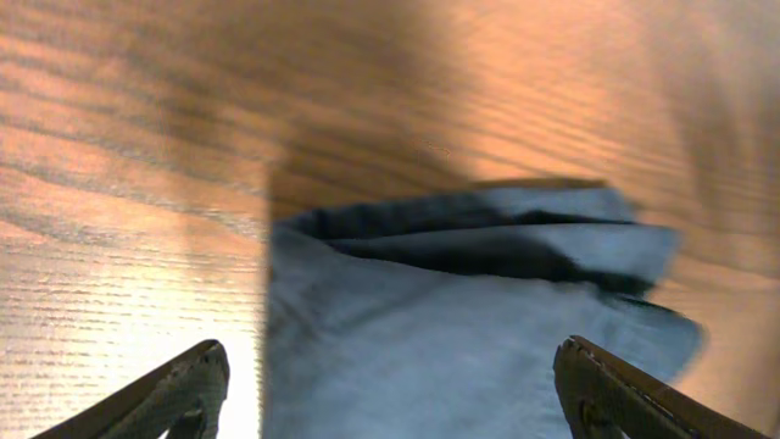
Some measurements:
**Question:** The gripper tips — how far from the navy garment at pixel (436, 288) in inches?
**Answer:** 4.2 inches, roughly.

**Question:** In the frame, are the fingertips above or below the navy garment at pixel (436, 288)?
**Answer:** In the frame, the fingertips are below the navy garment at pixel (436, 288).

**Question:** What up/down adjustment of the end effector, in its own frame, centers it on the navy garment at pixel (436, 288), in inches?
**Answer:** Go 1.8 inches down.

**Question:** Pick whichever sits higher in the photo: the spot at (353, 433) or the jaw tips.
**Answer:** The jaw tips are higher in the photo.

